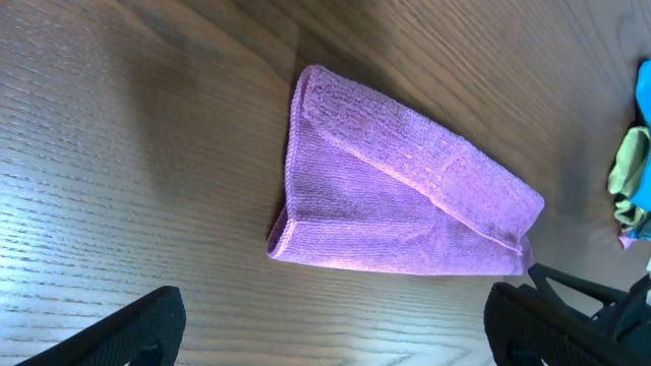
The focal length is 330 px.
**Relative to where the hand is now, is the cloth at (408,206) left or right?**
right

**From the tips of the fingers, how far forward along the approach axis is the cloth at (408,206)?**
roughly 15.4 cm

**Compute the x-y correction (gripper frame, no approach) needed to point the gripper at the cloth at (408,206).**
right by 6.3 cm; down by 5.8 cm

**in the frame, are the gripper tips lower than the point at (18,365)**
no

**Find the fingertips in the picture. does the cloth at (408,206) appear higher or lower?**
higher

